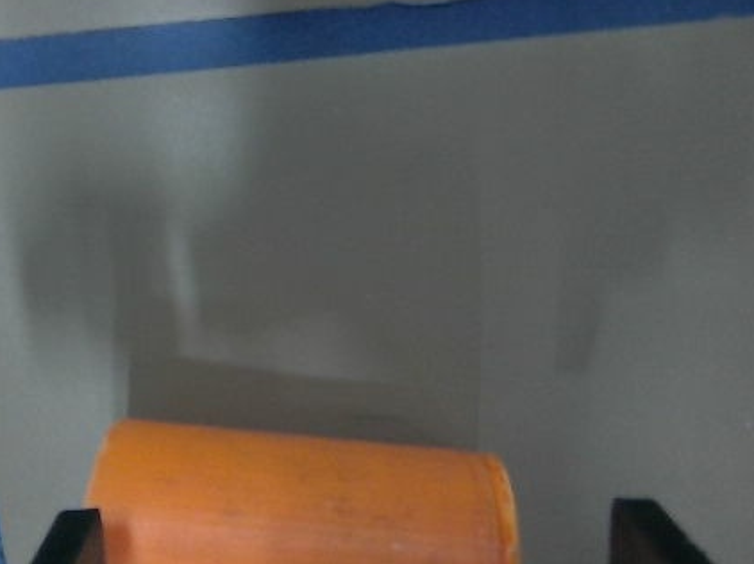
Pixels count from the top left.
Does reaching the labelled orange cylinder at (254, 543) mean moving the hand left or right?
left
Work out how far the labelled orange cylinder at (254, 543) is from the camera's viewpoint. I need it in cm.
15.1 centimetres
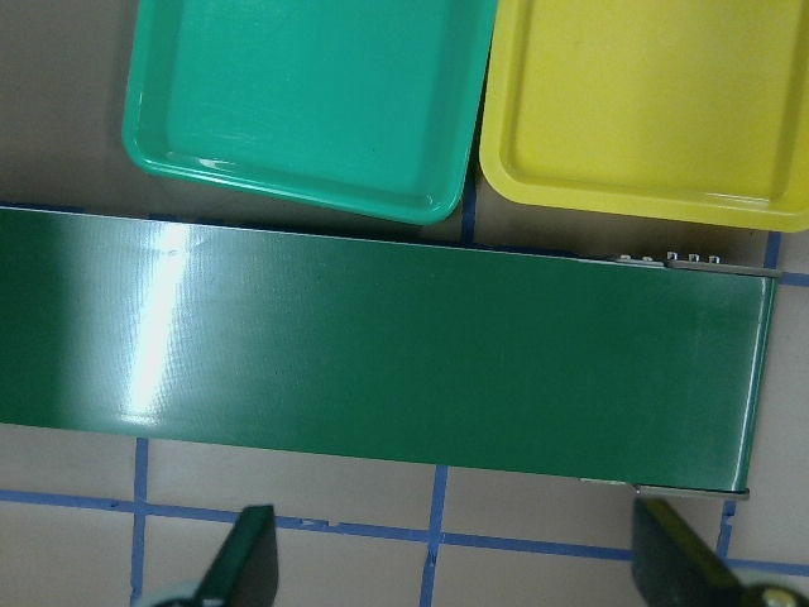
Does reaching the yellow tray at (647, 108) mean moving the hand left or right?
right
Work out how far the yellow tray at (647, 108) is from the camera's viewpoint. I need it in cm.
43.9 centimetres
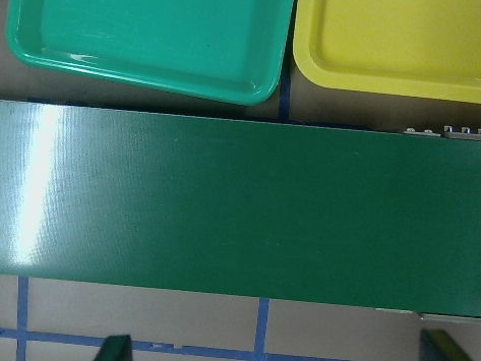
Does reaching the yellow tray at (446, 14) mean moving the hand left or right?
right
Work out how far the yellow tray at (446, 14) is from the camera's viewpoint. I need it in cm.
43.9 centimetres
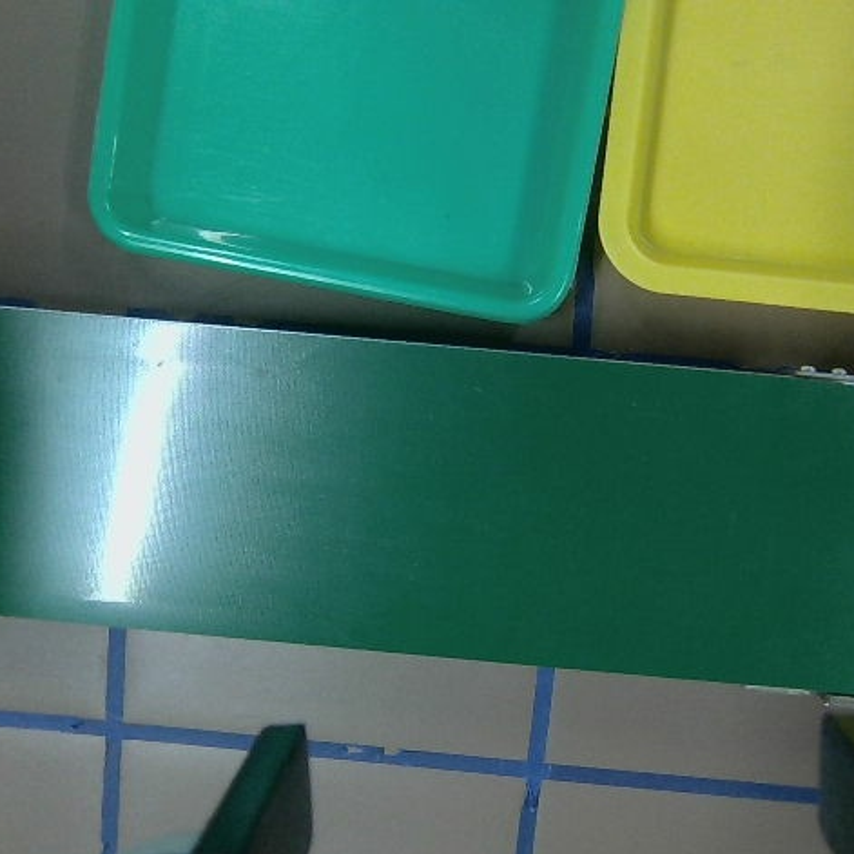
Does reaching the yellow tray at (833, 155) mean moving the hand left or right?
right
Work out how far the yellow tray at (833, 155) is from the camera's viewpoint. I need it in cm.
44.1 centimetres
